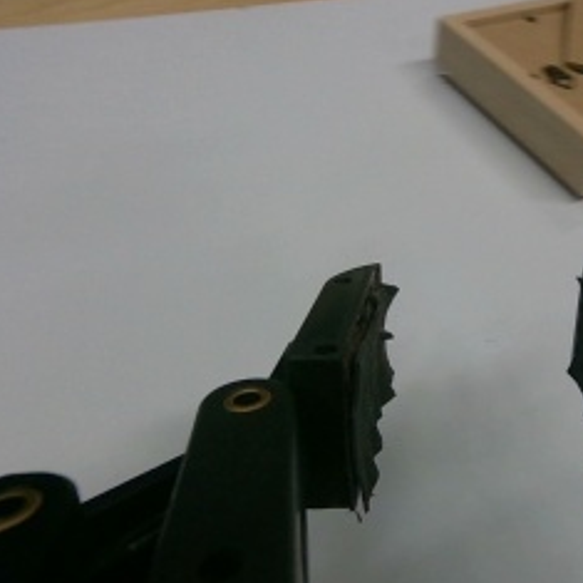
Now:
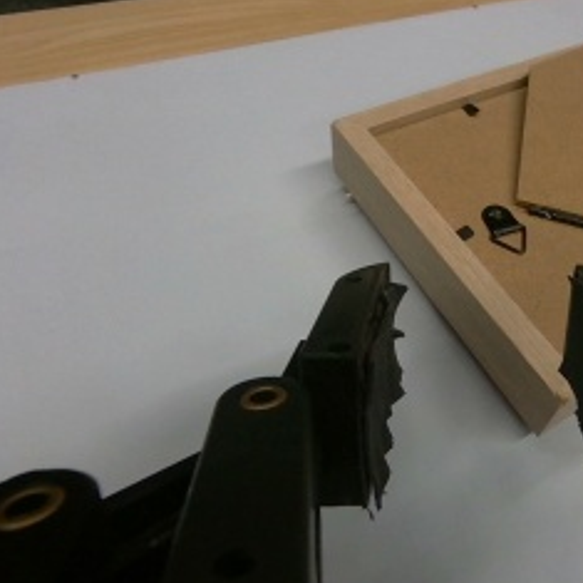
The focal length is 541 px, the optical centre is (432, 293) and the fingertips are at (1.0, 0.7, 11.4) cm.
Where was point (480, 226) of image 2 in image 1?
[543, 75]
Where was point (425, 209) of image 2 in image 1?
[508, 61]
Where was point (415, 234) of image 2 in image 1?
[500, 76]
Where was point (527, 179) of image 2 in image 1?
[573, 51]
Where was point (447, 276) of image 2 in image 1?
[523, 97]
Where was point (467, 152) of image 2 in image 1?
[530, 40]
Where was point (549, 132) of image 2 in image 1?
out of view
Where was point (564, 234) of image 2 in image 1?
out of view
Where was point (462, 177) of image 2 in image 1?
[529, 51]
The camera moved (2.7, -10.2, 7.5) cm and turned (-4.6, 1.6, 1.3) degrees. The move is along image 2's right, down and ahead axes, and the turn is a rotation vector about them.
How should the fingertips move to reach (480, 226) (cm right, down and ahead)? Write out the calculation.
Match in image 1: (543, 75)
Lens distortion: small
Without the rotation = (543, 75) rotated by (4.6, -1.6, -1.3) degrees = (526, 22)
Shift in y = 22 - 226 = -204 px
Pixels from centre = 22 - 293 = -271 px
Depth = (focal length × move down - pixels from centre × move ahead) / shift = (541 × (-10.2) - (-271) × 7.5) / (-204) = (-5518.2 - (-2032.5)) / (-204) = -3485.7 / (-204) = 17.1 cm
Right of the camera = (x - centre x) × depth / focal length = (480 - 432) × 17.1 / 541 = 1.5 cm
Down from the camera = (y - centre y) × depth / focal length = (226 - 293) × 17.1 / 541 = -2.1 cm
From the fingertips = (right, down, depth) - fingertips = (1.5, -2.1, 17.1) - (1.0, 0.7, 11.4) = (0.5, -2.8, 5.7) cm
Between the fingers? no
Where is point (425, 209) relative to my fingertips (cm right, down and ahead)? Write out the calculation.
Match in image 1: (508, 61)
Lens distortion: small
Without the rotation = (508, 61) rotated by (4.6, -1.6, -1.3) degrees = (489, 7)
Shift in y = 7 - 209 = -202 px
Pixels from centre = 7 - 293 = -286 px
Depth = (focal length × move down - pixels from centre × move ahead) / shift = (541 × (-10.2) - (-286) × 7.5) / (-202) = (-5518.2 - (-2145)) / (-202) = -3373.2 / (-202) = 16.7 cm
Right of the camera = (x - centre x) × depth / focal length = (425 - 432) × 16.7 / 541 = -0.2 cm
Down from the camera = (y - centre y) × depth / focal length = (209 - 293) × 16.7 / 541 = -2.6 cm
From the fingertips = (right, down, depth) - fingertips = (-0.2, -2.6, 16.7) - (1.0, 0.7, 11.4) = (-1.2, -3.3, 5.3) cm
Between the fingers? no
